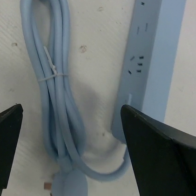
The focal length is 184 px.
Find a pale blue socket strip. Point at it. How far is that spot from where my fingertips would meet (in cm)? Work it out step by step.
Where the fingertips would meet: at (71, 109), depth ≈ 14.9 cm
Pale blue socket strip: at (155, 42), depth ≈ 15.0 cm
Forward = object depth − fingertip depth = 15.0 − 14.9 = 0.1 cm
Right of the fingertips ≈ 7.0 cm
Down from the fingertips ≈ -5.5 cm
Distance = √(forward² + right² + down²) = √(0.1² + 7.0² + (-5.5)²) = 8.9 cm
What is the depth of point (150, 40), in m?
0.155
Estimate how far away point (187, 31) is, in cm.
19.9
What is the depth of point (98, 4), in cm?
18.4
